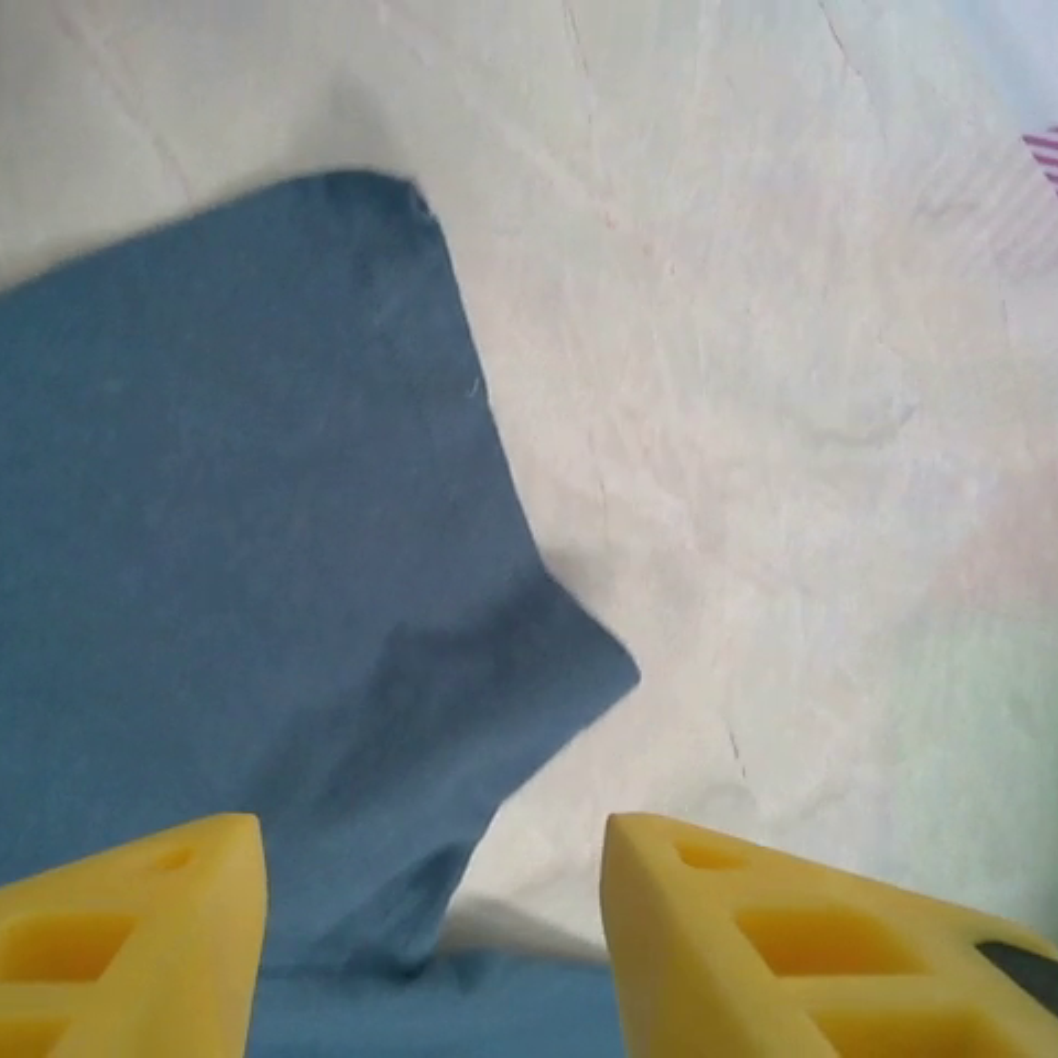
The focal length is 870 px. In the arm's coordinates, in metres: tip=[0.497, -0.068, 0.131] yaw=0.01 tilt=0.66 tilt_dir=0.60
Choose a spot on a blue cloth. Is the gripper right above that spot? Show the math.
Blue cloth: at (142, 545)
Where the gripper would land: (156, 656)
Error right in the image ~ -0.002 m
Error up in the image ~ 0.024 m
Image right, in the arm's axes = (cos(yaw), sin(yaw)) = (cos(0.01), sin(0.01)) = (1.000, 0.010)
Image up, in the arm's axes = (-sin(yaw), cos(yaw)) = (-0.010, 1.000)
Move = error right * image right + error up * image up = -0.002 * (1.000, 0.010) + 0.024 * (-0.010, 1.000) = (-0.002, 0.024) m
Target = tip + move = (0.497, -0.068) + (-0.002, 0.024) = (0.495, -0.044) m
Length of the move = sqrt((-0.002)**2 + 0.024**2) = 0.024 m
Lined up (within 0.02 m)? 0.024 >= 0.02, so no
